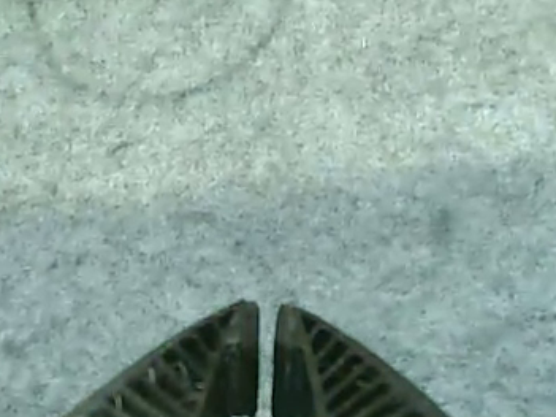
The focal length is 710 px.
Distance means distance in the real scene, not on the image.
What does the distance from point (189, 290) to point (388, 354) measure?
6.0cm

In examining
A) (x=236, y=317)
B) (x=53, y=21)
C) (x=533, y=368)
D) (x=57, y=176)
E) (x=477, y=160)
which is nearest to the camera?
(x=236, y=317)

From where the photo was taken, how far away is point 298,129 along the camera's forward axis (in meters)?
0.221

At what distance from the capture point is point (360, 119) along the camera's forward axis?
21.9 cm

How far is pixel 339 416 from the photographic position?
10.2cm

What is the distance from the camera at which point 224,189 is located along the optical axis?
0.717 ft

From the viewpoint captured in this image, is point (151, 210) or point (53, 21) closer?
point (151, 210)

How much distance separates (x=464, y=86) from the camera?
0.217 m

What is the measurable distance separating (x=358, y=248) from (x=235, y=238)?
0.120 ft

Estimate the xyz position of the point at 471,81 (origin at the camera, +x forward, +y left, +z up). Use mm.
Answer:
(217, -60, 39)

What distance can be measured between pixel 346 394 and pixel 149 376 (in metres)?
0.029

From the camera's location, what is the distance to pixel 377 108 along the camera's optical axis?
21.9 cm

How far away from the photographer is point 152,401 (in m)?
0.101

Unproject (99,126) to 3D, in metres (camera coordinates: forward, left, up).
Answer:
(0.234, 0.058, 0.027)

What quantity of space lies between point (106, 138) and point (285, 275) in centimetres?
7.5

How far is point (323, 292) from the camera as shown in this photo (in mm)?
202

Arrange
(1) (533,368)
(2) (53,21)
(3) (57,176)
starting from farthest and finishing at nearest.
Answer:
(2) (53,21), (3) (57,176), (1) (533,368)

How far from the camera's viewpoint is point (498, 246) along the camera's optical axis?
19.8cm

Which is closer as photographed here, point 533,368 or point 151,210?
point 533,368

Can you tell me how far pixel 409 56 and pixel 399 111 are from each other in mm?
20

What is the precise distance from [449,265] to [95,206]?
108 millimetres

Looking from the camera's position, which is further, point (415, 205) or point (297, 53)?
point (297, 53)

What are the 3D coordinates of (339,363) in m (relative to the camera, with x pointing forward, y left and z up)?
(0.114, -0.010, -0.025)
